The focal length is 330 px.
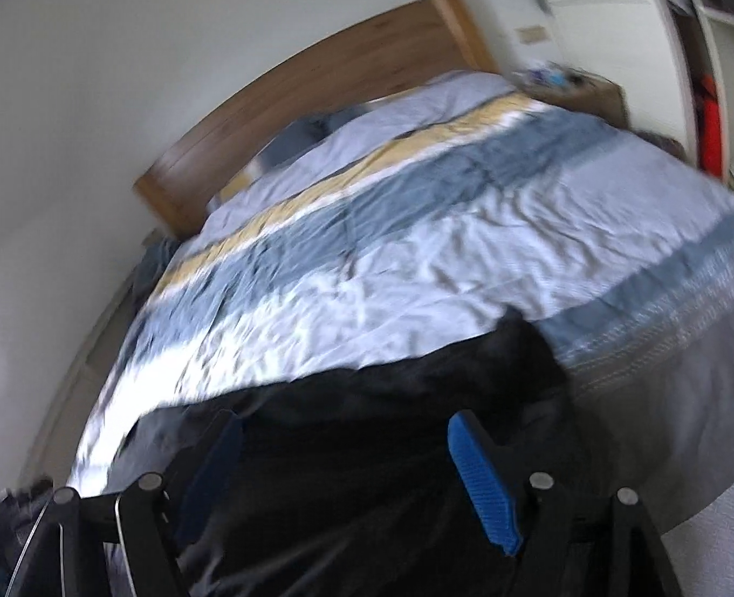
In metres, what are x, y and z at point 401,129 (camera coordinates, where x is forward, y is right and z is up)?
(1.042, 0.126, 0.588)

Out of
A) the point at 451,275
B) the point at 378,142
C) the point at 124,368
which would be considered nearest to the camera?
the point at 451,275

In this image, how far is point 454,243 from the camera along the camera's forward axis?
50.9 cm

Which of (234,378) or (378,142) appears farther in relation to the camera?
(378,142)

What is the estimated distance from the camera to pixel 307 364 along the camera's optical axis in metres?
0.47

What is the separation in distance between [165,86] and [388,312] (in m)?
1.62

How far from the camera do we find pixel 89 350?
1.25 m

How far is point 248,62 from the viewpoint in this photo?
3.826 ft

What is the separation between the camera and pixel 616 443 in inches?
7.86

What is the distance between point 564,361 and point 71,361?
1.85 meters

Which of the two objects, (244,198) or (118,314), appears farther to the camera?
(118,314)

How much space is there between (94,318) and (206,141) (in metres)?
1.11

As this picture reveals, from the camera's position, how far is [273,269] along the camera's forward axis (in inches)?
30.21

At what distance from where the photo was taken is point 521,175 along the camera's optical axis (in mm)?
572

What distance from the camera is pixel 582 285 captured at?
330 mm

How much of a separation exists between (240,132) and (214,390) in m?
1.29

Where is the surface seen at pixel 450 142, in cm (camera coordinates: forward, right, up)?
(85.1, 24.0, 44.5)
